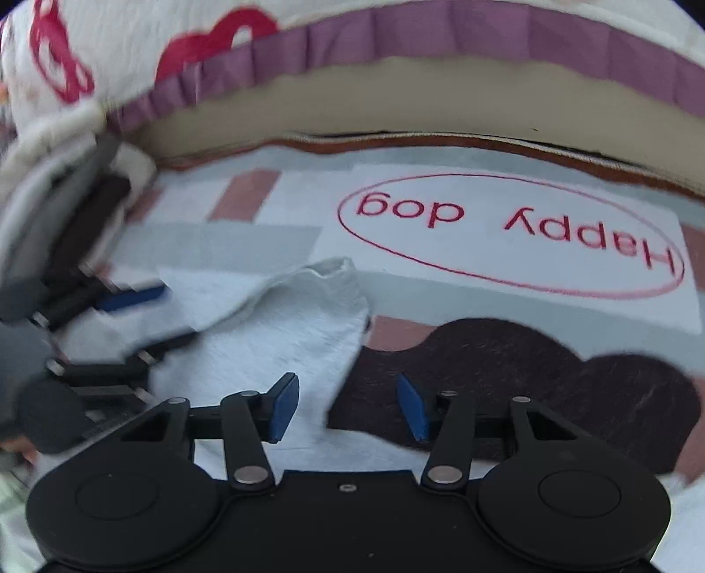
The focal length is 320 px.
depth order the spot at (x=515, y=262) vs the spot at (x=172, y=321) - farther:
the spot at (x=172, y=321)
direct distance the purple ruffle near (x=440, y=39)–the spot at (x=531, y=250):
171 mm
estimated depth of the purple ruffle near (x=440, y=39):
178 mm
